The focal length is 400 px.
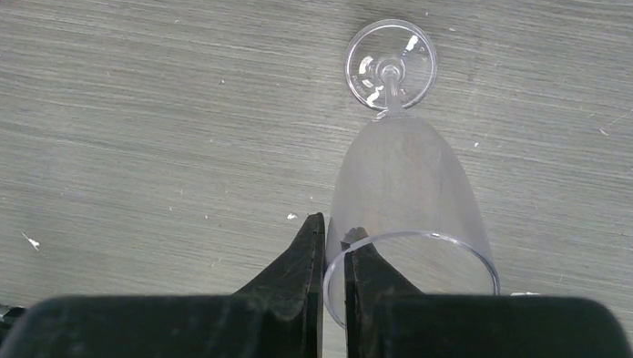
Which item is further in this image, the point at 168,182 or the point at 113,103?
the point at 168,182

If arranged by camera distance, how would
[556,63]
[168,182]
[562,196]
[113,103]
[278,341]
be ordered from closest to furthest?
[278,341], [556,63], [562,196], [113,103], [168,182]

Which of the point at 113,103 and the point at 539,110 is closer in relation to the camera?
the point at 539,110

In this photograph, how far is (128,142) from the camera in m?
0.356

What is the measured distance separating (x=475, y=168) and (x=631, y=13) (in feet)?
0.488

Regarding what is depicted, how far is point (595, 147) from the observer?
0.294 m

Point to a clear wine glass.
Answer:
[406, 186]

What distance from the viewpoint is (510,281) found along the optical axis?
360 millimetres

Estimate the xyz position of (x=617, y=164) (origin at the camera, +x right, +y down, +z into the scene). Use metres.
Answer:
(0.241, -0.012, 0.297)

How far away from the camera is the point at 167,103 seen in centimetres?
33.4

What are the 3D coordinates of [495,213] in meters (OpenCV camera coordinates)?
(0.155, 0.030, 0.332)

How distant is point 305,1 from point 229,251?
0.240 metres

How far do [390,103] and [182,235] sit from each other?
0.237 m

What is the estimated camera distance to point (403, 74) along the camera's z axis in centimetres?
29.3

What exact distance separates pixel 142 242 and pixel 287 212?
156mm

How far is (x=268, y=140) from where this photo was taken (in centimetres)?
33.5

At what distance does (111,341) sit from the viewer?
0.109ft

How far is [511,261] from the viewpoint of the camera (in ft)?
1.151
